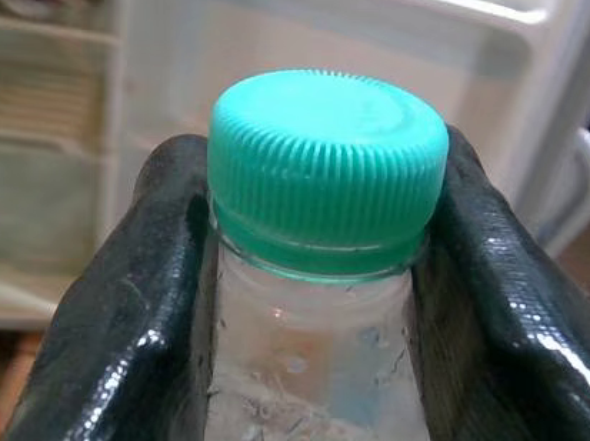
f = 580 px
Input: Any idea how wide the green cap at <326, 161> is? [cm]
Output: Approximately 2.9 cm.
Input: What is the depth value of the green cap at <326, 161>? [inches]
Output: Approximately 2.5 in.
